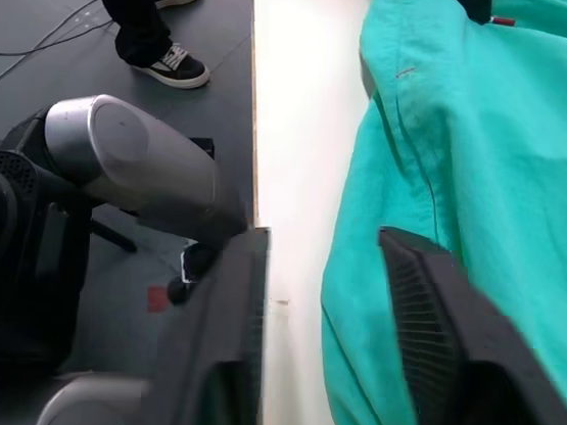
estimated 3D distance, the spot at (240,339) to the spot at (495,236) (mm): 116
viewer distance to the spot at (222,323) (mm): 66
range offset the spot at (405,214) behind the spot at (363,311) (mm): 22
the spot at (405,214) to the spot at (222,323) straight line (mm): 117
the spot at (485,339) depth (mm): 62
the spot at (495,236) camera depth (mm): 144
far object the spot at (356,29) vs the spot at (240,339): spot at (356,29)
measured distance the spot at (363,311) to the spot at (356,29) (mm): 154
